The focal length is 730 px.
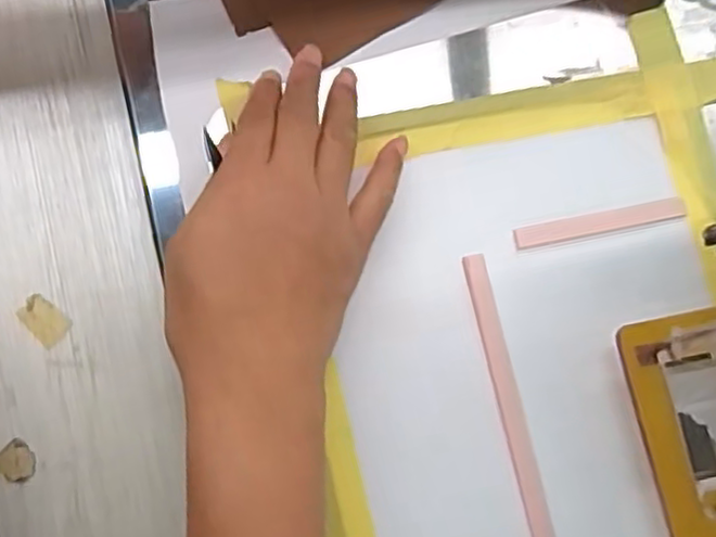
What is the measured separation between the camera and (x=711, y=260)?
0.39 m

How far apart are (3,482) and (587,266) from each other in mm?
302

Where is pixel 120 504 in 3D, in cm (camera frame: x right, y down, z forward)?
(-11.3, 11.3, 32.8)

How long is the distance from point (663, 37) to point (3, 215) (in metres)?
0.35

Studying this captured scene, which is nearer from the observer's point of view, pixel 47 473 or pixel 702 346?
pixel 47 473

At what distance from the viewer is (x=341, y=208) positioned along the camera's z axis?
317 millimetres

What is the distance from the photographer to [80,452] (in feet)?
1.09

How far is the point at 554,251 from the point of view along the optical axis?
37.7cm

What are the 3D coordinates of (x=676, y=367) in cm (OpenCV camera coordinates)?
(14.9, 4.9, 37.6)

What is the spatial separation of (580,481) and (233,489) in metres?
0.18

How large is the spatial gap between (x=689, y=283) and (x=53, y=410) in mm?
318

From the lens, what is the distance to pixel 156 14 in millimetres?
363

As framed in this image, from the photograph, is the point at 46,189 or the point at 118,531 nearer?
the point at 118,531

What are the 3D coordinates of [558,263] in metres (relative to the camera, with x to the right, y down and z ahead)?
(0.095, -0.002, 0.376)

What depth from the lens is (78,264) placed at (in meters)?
0.36

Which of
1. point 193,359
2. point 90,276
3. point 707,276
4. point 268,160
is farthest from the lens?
point 707,276

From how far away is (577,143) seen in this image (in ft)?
1.28

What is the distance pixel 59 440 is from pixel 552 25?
1.065ft

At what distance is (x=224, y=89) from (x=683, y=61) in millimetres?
238

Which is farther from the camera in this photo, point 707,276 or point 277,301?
point 707,276

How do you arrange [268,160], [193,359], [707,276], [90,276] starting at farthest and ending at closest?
[707,276] > [90,276] > [268,160] > [193,359]

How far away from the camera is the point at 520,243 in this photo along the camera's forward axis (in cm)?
37.5

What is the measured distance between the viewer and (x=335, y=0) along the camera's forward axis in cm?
37.7
